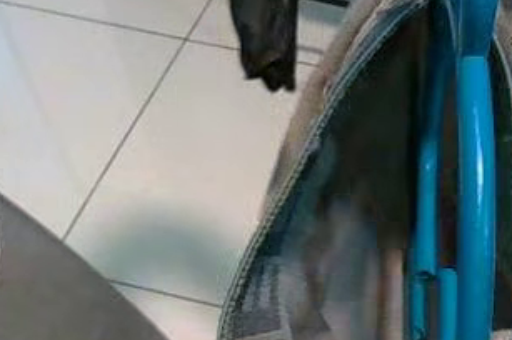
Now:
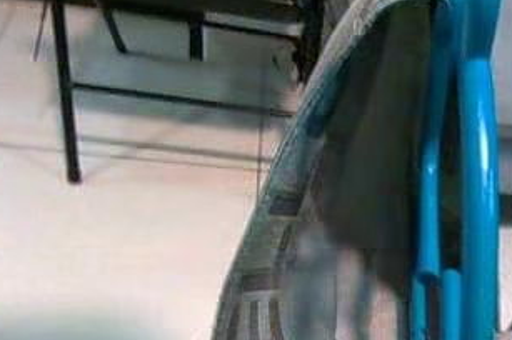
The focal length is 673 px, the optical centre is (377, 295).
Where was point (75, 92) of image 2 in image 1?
[302, 2]
